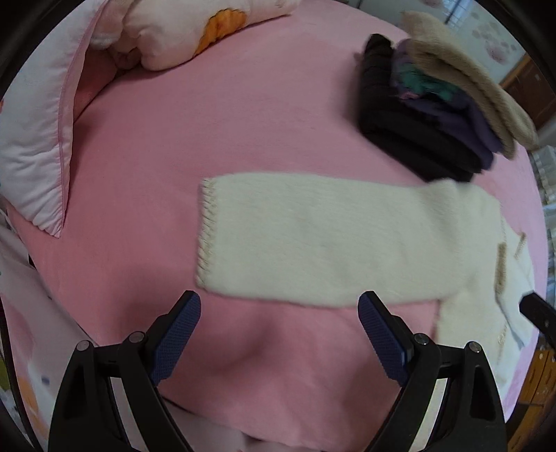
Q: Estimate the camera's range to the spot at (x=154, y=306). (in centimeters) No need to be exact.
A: Close to 20 cm.
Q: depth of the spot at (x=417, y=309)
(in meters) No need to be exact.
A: 0.23 m or so.
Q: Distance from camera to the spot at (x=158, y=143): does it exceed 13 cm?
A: yes
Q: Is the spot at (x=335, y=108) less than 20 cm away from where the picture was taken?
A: no
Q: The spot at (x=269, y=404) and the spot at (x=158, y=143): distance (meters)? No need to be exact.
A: Around 0.37 m, point to point.
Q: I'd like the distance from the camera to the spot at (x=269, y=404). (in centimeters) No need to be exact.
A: Depth: 19 cm.
